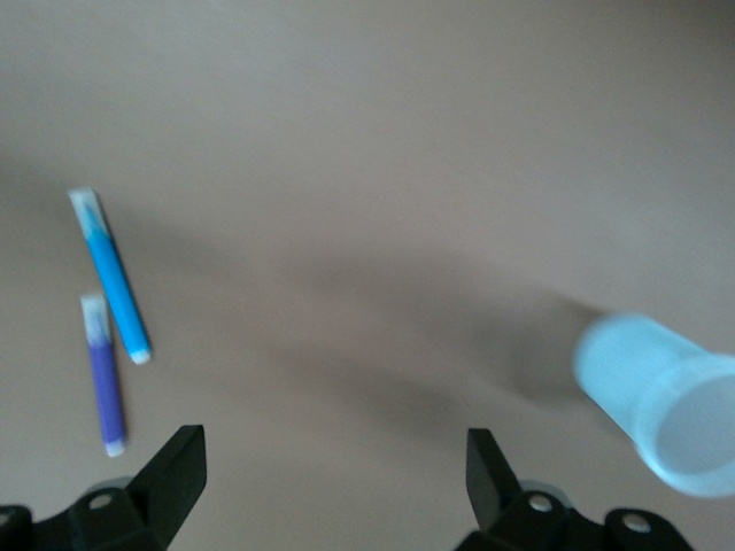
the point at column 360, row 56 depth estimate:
30.6cm.
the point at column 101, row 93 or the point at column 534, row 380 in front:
The point at column 101, row 93.
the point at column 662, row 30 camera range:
30.6cm.
